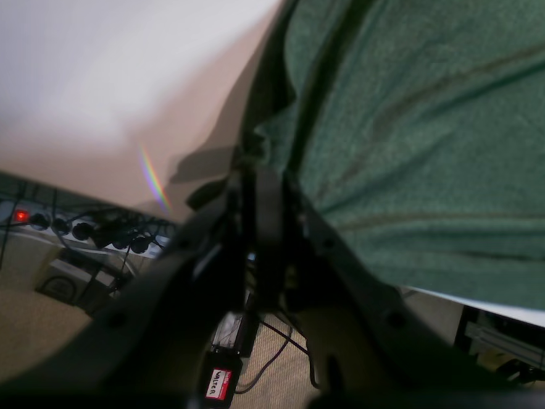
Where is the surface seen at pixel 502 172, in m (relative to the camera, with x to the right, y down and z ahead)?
(0.142, -0.020, 0.213)

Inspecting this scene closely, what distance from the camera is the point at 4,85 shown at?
0.414 feet

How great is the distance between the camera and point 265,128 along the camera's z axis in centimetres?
15.9

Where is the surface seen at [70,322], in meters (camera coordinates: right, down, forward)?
(-0.511, 0.297, 0.822)

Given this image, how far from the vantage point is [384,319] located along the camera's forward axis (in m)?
0.06

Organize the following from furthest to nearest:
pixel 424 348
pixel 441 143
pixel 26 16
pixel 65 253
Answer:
pixel 65 253
pixel 441 143
pixel 26 16
pixel 424 348

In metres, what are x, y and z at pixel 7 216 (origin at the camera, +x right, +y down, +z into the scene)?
(-0.604, 0.027, 0.739)

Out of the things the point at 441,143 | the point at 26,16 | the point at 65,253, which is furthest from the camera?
the point at 65,253

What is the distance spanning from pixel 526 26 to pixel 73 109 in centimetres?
27.1

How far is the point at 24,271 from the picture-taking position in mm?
789

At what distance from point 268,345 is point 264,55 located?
969 mm

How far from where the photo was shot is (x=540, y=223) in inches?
8.63

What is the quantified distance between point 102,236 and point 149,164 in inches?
28.20

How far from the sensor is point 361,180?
0.17 m

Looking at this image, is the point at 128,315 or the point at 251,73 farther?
the point at 251,73

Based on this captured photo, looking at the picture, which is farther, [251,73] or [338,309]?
[251,73]

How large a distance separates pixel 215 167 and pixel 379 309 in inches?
4.40

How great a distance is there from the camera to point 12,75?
0.417 ft

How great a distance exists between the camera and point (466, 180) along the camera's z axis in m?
0.20

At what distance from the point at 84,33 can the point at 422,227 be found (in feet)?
0.61

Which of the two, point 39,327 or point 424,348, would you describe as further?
point 39,327

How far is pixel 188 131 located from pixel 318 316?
105mm

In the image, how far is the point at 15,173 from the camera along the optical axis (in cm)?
12.9
